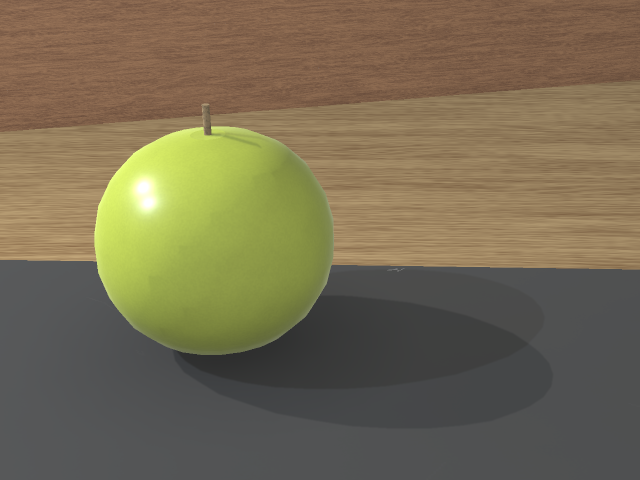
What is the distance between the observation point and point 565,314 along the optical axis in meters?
0.348

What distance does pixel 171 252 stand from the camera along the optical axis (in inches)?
11.28

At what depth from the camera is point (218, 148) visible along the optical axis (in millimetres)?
301

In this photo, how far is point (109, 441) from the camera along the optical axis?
11.14 inches

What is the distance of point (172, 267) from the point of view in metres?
0.287

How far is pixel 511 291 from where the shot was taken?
0.367 meters

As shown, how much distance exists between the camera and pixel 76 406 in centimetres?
30.1

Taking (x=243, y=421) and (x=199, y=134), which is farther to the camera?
(x=199, y=134)

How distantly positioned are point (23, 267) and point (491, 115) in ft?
10.441

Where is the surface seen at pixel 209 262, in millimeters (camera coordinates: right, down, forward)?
(-34, 7, 286)

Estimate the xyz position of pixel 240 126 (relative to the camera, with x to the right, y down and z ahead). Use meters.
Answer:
(-0.289, -0.413, 3.414)

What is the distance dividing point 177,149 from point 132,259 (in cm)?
3.9

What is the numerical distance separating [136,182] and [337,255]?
206.0 centimetres

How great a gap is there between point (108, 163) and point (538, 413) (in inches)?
114.01

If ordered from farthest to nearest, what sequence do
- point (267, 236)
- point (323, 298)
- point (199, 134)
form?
point (323, 298)
point (199, 134)
point (267, 236)

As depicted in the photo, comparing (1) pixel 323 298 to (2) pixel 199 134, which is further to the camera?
(1) pixel 323 298

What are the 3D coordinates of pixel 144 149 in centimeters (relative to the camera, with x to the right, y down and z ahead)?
(-5.9, -3.0, 31.3)

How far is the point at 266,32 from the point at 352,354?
3.269 m

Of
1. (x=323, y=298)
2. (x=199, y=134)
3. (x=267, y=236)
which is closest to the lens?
(x=267, y=236)

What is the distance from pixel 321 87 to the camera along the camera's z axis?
361.1 centimetres

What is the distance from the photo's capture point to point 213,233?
0.936 ft

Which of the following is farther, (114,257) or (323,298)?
(323,298)

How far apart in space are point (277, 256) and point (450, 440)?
76mm
